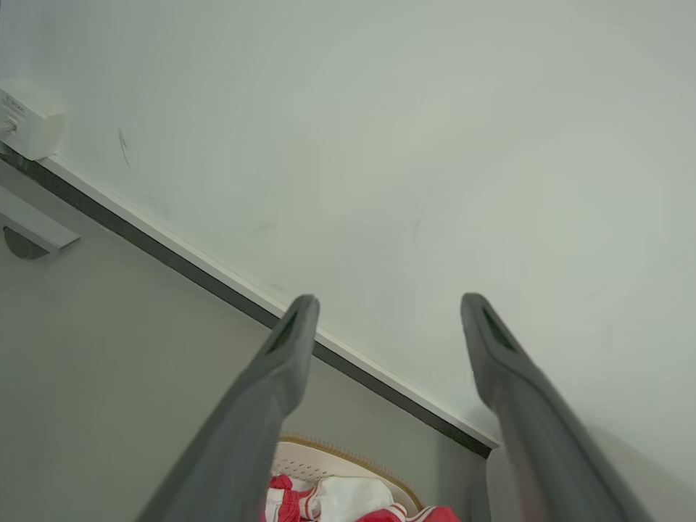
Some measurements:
Q1. Do you have the basket in sight? Return a boolean.
A1. True

